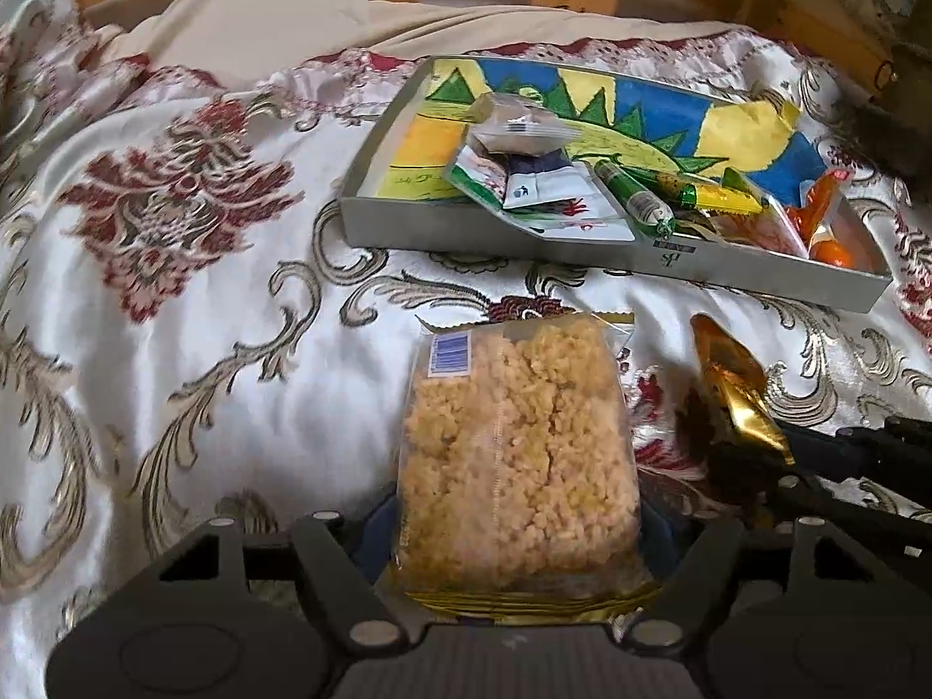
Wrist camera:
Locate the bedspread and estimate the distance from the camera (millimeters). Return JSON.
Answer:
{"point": [208, 314], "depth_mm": 203}
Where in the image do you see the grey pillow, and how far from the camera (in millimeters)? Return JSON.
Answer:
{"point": null, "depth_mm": null}
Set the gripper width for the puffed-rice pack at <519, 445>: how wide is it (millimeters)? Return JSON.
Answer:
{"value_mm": 69}
